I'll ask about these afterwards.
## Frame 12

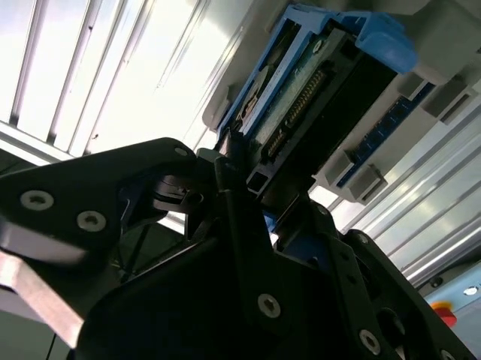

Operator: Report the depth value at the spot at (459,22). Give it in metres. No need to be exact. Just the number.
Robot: 0.13
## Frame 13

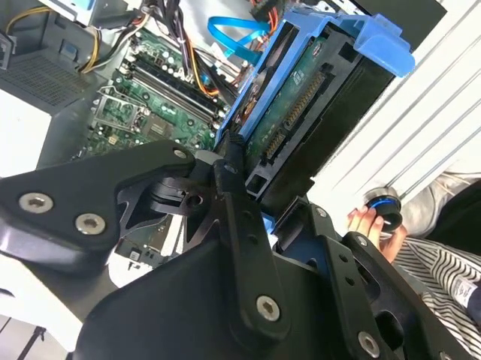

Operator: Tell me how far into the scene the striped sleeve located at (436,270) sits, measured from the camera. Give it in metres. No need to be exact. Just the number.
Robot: 0.72
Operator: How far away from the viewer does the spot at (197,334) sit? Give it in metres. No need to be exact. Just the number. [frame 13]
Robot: 0.06
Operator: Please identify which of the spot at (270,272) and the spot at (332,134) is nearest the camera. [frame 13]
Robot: spot at (270,272)
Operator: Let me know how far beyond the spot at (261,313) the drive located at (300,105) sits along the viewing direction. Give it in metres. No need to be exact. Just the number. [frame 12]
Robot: 0.05
